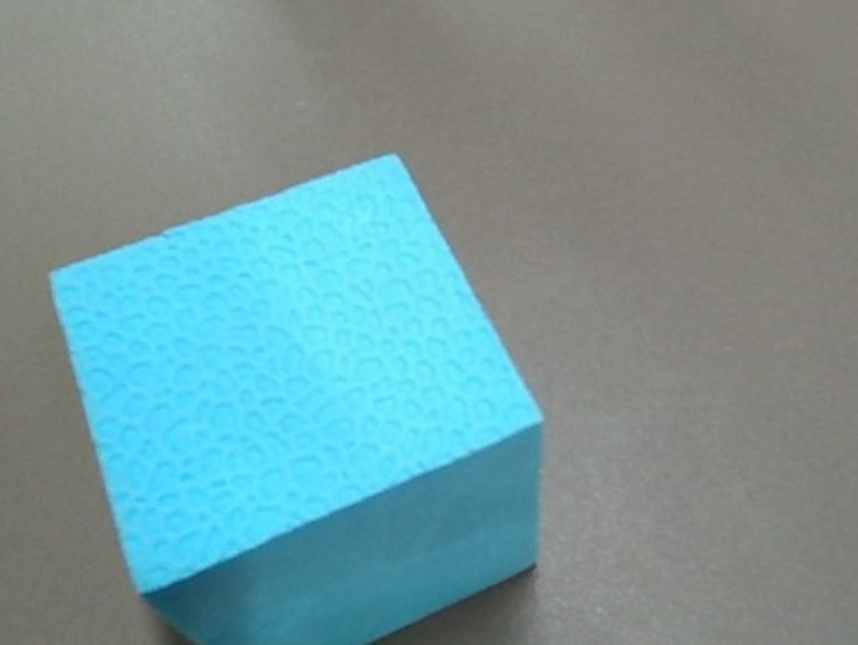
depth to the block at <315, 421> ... 126 mm
